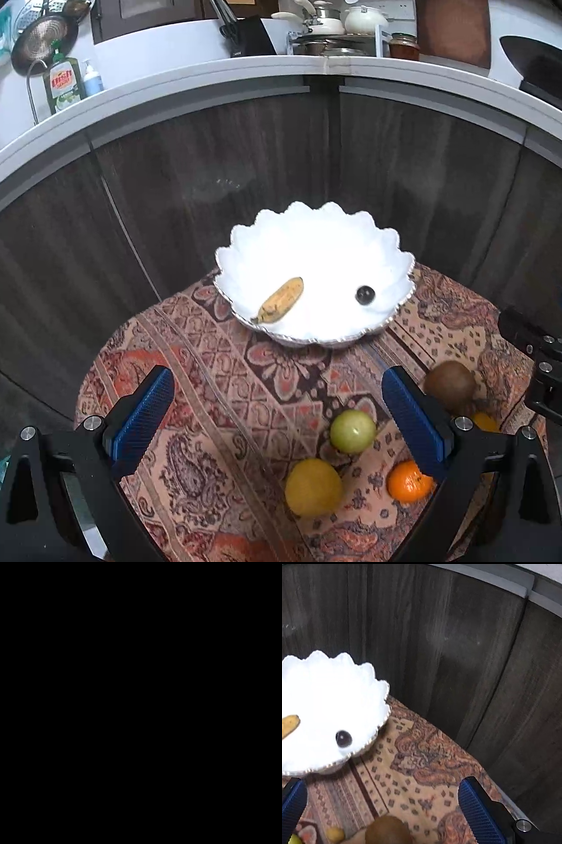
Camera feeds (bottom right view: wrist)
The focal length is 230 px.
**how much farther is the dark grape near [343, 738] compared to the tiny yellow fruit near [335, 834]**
approx. 10.1 cm

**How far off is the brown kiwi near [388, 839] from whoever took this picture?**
approx. 21.9 cm

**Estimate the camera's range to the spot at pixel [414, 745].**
approx. 37.2 cm

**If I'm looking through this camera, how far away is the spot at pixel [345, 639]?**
approx. 54.8 cm

